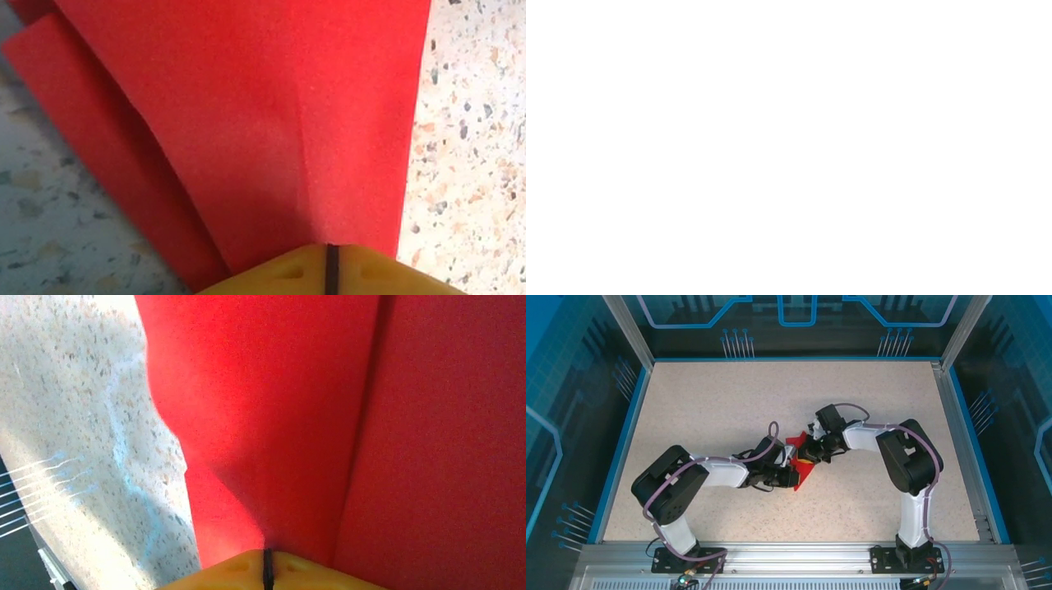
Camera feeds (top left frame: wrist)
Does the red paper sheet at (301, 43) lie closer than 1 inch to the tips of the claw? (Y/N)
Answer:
N
